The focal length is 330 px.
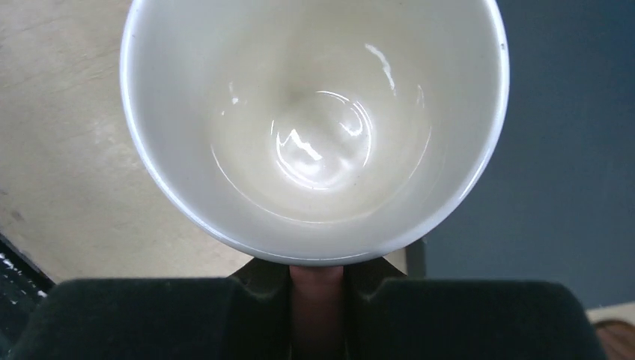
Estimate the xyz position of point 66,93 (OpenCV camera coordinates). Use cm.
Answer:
(-18.6, -6.6, 23.2)

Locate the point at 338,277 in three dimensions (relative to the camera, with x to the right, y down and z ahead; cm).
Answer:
(0.4, 2.3, 8.1)

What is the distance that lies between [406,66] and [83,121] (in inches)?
9.47

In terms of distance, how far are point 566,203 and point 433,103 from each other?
20.4cm

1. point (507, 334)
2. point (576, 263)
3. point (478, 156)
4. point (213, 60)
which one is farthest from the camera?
point (576, 263)

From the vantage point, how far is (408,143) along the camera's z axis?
0.379 ft

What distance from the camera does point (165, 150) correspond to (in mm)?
70

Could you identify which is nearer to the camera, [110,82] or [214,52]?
[214,52]

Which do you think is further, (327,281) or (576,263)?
(576,263)

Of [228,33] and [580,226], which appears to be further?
[580,226]

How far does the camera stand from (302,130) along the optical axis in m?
0.157

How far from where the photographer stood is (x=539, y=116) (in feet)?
0.740

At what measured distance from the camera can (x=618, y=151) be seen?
23.6 centimetres

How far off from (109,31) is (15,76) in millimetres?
73

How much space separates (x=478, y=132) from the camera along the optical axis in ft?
0.250

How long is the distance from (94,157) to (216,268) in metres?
0.124

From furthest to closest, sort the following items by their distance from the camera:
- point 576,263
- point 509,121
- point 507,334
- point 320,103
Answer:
point 576,263 > point 509,121 > point 320,103 > point 507,334

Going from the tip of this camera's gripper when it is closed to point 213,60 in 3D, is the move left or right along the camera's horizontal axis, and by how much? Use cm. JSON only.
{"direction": "left", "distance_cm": 3.0}

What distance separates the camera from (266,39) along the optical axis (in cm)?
11.2

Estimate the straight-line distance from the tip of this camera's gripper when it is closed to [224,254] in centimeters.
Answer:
14.3

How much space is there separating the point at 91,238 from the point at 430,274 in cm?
25.8

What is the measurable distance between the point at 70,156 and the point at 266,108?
0.635 ft

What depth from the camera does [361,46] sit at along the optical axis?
0.121 metres

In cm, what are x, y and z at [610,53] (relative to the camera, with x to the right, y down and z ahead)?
(20.0, -9.2, 22.4)

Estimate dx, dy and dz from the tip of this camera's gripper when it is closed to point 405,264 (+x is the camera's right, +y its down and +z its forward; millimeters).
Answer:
(71, 52, 127)

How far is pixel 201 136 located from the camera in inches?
3.60

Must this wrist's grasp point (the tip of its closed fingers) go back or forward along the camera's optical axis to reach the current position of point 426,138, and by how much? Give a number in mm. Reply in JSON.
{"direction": "back", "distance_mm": 46}
